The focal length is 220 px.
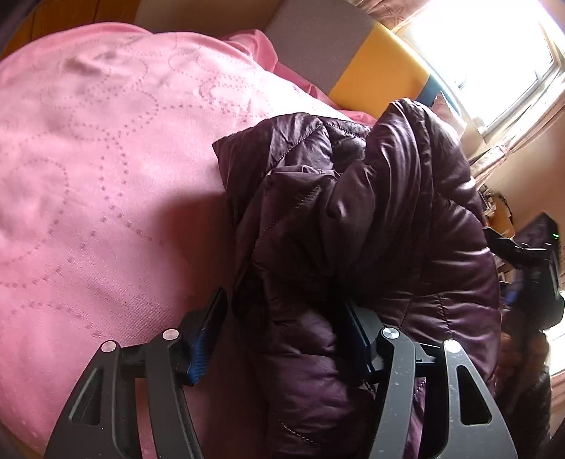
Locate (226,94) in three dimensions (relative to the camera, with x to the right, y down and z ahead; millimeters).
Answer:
(-71, -174, 243)

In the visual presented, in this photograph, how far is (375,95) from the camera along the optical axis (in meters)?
0.86

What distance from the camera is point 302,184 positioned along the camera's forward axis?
93 millimetres

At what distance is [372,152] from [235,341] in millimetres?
124

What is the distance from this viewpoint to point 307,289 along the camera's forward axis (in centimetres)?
9.7

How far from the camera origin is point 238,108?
0.765 feet

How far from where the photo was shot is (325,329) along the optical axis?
0.09 m

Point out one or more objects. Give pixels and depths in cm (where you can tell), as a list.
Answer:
- bright window [497, 48]
- dark purple quilted puffer jacket [370, 226]: 9.1 cm
- pink bedspread [92, 175]: 11.9 cm

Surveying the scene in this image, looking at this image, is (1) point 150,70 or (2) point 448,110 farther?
(2) point 448,110

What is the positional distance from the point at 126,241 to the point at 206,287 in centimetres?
5.9

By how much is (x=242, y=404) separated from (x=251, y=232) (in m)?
0.10

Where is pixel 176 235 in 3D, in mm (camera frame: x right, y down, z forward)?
(-68, 3, 132)

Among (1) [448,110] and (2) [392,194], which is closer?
(2) [392,194]

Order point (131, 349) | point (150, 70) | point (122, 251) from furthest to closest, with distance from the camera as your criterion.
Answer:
1. point (150, 70)
2. point (122, 251)
3. point (131, 349)

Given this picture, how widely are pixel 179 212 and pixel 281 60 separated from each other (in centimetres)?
93.9

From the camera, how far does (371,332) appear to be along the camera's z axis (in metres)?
0.08

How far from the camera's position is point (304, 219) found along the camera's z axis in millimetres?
89

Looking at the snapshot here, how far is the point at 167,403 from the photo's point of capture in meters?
0.04
